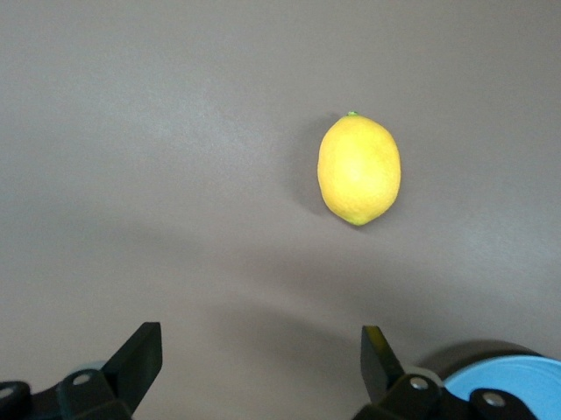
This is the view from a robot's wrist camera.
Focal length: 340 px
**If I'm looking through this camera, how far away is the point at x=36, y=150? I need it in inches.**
Looks like 12.1 in.

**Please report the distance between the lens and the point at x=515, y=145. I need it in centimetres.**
The camera is 30.1 cm from the point at x=515, y=145.

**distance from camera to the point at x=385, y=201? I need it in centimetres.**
The depth is 25.8 cm.

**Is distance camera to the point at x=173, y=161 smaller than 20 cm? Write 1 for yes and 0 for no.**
0

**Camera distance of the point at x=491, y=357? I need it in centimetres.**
Roughly 30.6 cm from the viewpoint.

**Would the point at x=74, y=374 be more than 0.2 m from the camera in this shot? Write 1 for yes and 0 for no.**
0

